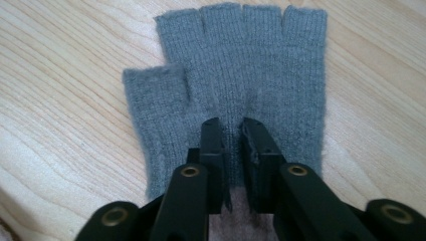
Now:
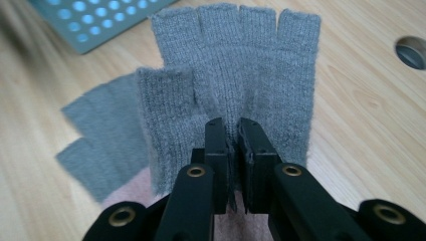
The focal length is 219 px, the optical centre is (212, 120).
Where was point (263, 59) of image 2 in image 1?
moved
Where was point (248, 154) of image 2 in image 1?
on the gripper
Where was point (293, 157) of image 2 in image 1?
moved
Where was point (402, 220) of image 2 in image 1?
on the gripper
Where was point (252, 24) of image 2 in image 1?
moved
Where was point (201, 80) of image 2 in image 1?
moved
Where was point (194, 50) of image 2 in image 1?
moved
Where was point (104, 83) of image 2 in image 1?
out of view
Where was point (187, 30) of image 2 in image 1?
moved
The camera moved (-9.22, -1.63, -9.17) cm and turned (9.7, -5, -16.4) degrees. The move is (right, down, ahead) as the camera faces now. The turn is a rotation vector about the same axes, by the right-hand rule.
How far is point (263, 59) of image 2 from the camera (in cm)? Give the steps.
In image 1: it moved, so can't triangulate
Estimated depth: about 11.5 cm
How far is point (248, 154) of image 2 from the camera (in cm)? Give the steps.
In image 1: it moves with the camera, so can't triangulate
Estimated depth: about 7.7 cm
